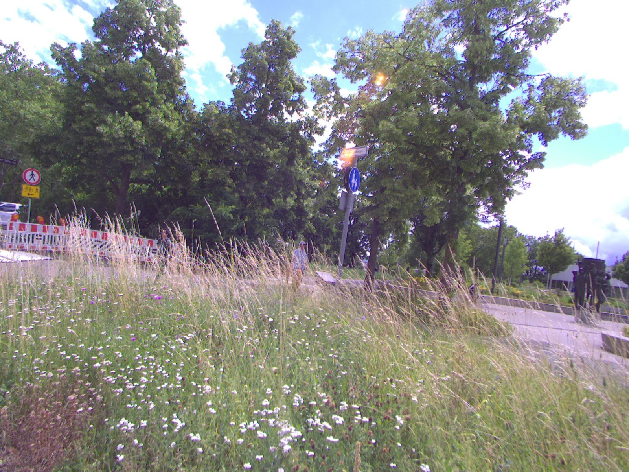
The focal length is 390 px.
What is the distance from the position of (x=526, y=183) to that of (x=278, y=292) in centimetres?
2493

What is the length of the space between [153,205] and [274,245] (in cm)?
677

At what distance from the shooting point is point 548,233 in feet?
109

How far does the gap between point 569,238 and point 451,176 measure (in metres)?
26.5

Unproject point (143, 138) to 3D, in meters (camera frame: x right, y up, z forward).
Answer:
(-6.72, 3.68, 14.95)

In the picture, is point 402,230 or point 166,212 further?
point 166,212

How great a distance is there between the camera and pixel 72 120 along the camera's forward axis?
16301 millimetres

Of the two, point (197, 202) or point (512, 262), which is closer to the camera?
point (197, 202)

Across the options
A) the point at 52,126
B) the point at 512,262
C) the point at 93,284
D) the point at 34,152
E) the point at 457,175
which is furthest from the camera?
the point at 512,262

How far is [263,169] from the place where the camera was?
18873mm

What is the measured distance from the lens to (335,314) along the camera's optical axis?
19.1ft

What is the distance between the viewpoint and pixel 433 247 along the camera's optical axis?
28447mm

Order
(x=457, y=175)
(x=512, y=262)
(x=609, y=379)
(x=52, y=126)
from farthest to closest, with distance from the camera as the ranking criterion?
(x=512, y=262)
(x=52, y=126)
(x=457, y=175)
(x=609, y=379)

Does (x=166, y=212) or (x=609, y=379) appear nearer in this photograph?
(x=609, y=379)

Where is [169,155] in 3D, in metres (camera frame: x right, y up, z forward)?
(-6.34, 3.35, 16.67)

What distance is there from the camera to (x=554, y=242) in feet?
108

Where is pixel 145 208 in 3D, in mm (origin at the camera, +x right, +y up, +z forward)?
(-8936, 1412, 20027)

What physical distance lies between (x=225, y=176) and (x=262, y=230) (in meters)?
5.73

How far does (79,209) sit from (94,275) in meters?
18.1

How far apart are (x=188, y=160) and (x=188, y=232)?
4353 mm

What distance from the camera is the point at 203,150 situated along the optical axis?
16.6m

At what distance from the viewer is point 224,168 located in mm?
16986

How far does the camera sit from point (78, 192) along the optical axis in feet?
66.1
